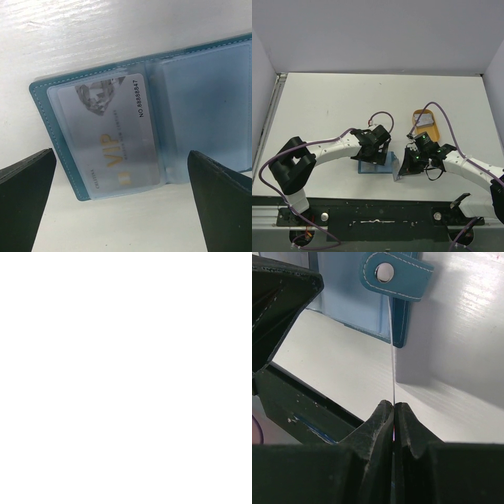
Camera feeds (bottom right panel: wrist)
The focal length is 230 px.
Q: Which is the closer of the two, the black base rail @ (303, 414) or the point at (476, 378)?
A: point at (476, 378)
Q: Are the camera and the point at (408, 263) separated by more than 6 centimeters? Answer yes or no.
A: Yes
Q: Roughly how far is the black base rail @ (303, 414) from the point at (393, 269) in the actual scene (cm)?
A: 28.5
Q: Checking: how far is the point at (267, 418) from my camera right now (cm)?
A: 46.1
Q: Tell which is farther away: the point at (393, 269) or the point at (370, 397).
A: point at (370, 397)
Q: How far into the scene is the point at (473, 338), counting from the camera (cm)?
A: 13.6
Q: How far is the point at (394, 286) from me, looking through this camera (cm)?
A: 11.8
